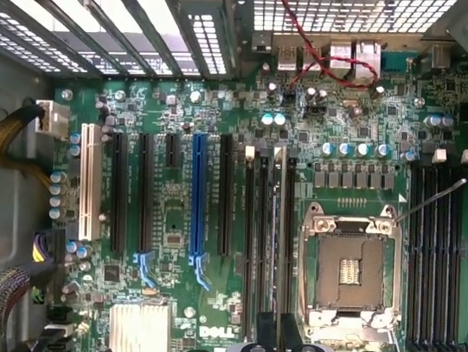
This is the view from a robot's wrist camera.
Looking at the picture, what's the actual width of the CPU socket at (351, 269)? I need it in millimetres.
I'd estimate 78 mm.
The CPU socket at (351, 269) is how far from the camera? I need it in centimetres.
About 25.9 cm.
